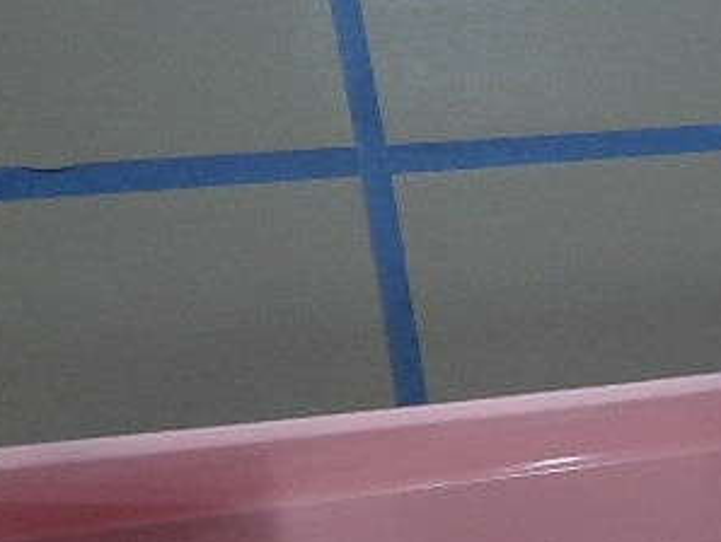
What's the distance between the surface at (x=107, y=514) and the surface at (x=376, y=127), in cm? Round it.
About 15cm.
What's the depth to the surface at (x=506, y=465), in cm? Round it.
About 33cm.
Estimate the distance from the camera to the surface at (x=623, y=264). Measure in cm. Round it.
About 38cm.
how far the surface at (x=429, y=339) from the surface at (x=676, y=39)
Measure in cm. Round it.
About 15cm.
